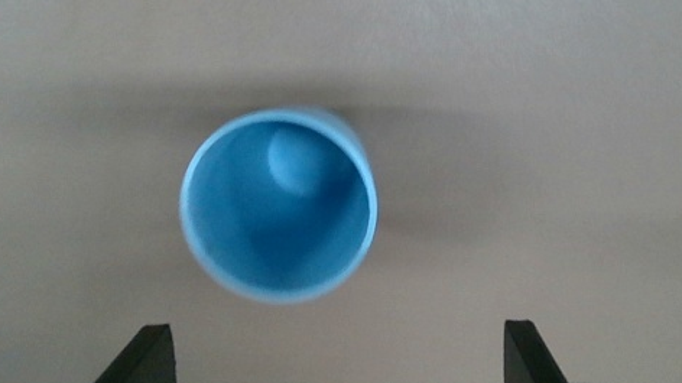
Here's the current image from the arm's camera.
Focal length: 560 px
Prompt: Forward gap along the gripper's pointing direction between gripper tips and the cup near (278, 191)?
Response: I'd say 16.2cm.

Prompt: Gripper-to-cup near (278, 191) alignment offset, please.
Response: It needs 4.5cm to the left and 0.5cm up.

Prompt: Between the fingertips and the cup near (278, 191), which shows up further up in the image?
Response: The cup near (278, 191) is further up in the image.

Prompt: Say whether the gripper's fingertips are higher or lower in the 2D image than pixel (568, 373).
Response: In the 2D image, the gripper's fingertips appear higher than pixel (568, 373).

